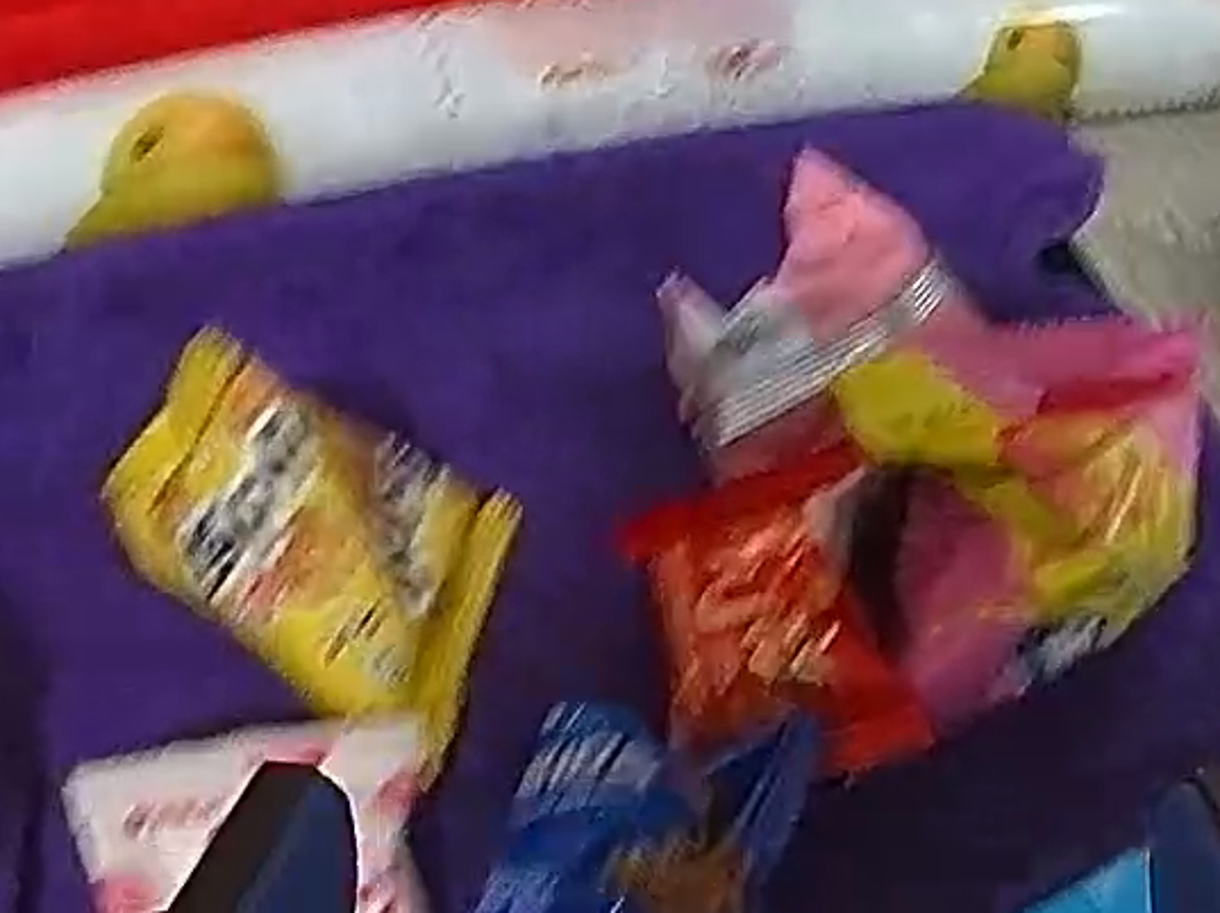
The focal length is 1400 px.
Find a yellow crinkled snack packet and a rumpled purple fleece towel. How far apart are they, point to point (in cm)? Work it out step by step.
Yellow crinkled snack packet: at (310, 543), depth ≈ 25.0 cm
Rumpled purple fleece towel: at (26, 414), depth ≈ 28.0 cm
Difference across the image ≈ 8.2 cm
Depth difference = 28.0 - 25.0 = 3.0 cm
Distance = √(difference across the image² + depth difference²) = √(8.2² + 3.0²) = 8.7 cm
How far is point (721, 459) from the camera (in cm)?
31.9
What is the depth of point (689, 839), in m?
0.257
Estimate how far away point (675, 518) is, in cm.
30.6
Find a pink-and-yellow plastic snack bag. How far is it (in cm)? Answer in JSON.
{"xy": [1005, 487], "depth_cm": 28.0}
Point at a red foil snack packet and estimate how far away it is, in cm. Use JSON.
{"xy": [764, 634], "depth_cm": 28.3}
